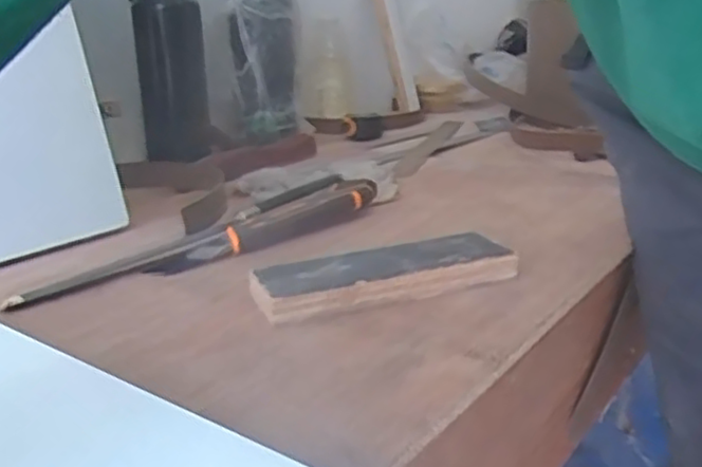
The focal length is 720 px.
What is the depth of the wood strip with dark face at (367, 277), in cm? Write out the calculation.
Edges: (254, 299), (515, 251)
Physical size ~ 18.0 cm
Size in the image = sqrt((515 - 254)**2 + (299 - 251)**2) = 265 px
Depth = focal length * physical size / size in the image = 720 * 18.0 / 265 = 48.9 cm
